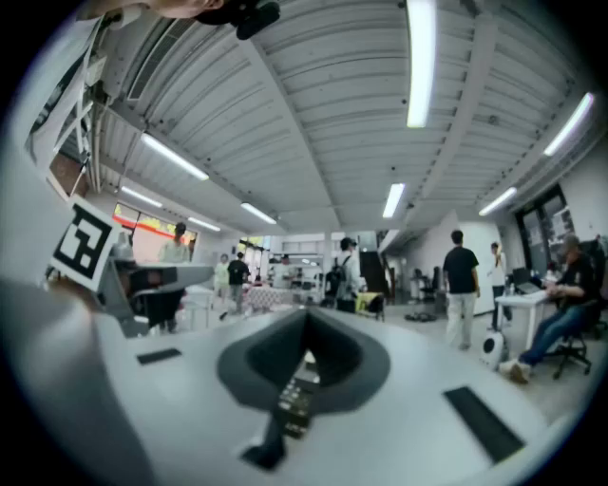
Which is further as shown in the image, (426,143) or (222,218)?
(222,218)

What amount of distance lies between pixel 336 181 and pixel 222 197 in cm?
291.6

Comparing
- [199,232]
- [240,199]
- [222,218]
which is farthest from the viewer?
[199,232]

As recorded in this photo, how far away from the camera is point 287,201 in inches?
139.70

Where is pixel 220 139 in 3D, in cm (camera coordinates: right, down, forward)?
(-132.1, -150.5, 171.3)

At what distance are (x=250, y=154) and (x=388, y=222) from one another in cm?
427.5

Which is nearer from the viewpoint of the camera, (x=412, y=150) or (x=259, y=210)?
(x=412, y=150)

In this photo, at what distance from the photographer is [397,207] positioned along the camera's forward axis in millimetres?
3367

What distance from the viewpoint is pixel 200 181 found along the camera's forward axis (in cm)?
266.5

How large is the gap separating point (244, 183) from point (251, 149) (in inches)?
40.04

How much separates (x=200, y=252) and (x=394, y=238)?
26.795 ft

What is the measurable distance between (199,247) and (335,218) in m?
5.899

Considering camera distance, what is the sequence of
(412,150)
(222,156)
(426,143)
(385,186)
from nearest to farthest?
1. (426,143)
2. (412,150)
3. (222,156)
4. (385,186)

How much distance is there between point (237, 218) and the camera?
476.6cm

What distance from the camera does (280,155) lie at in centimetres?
210.2

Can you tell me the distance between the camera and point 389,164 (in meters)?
2.079

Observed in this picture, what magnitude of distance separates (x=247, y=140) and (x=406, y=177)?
2842 mm

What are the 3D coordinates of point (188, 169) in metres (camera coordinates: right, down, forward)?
(-1.998, -1.150, 1.842)

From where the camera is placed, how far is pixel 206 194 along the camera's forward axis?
3174 mm

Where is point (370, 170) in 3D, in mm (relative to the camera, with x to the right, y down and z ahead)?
(1101, -1201, 2281)

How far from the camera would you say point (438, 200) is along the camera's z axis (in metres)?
2.482

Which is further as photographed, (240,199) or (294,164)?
(240,199)

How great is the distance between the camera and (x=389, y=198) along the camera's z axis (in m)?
2.310
